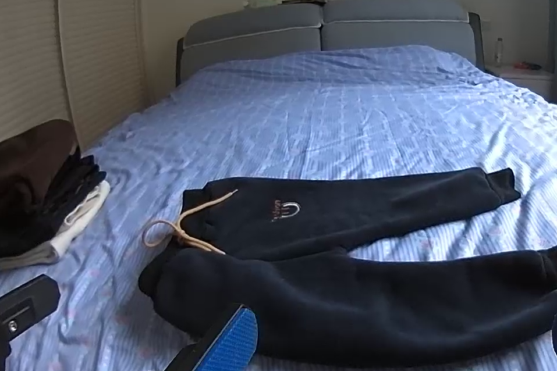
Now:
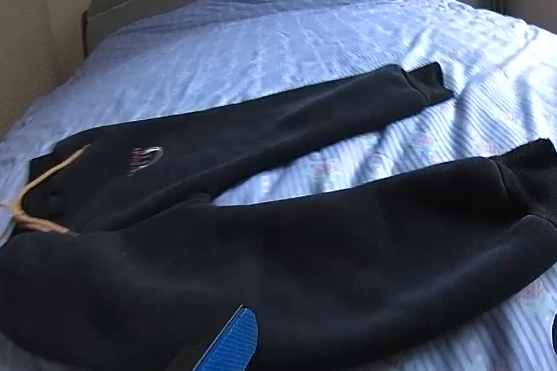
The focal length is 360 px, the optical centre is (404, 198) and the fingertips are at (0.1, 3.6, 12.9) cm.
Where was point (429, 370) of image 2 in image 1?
out of view
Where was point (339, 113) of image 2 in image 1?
[439, 203]
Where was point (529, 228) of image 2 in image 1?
[555, 297]
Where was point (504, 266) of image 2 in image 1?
[537, 318]
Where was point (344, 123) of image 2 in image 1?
[442, 212]
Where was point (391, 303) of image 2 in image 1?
[469, 331]
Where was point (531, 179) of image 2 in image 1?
out of view
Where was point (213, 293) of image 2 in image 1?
[359, 313]
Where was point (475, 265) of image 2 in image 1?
[520, 315]
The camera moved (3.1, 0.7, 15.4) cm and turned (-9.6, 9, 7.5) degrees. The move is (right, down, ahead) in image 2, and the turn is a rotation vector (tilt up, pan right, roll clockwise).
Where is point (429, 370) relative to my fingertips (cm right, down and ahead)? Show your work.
In image 1: out of view, so can't triangulate
Estimated depth ≈ 18.8 cm
Right of the camera ≈ 1.5 cm
Down from the camera ≈ 9.8 cm
Offset = (right, down, depth) - fingertips = (1.5, 9.8, 18.8) - (0.1, 3.6, 12.9) = (1.4, 6.2, 5.9) cm
Between the fingers? no
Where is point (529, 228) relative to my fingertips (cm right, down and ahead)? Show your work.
In image 1: (555, 297)
Lens distortion: too large to triangulate
Estimated depth ≈ 20.9 cm
Right of the camera ≈ 7.6 cm
Down from the camera ≈ 1.8 cm
Offset = (right, down, depth) - fingertips = (7.6, 1.8, 20.9) - (0.1, 3.6, 12.9) = (7.5, -1.8, 8.0) cm
Between the fingers? no
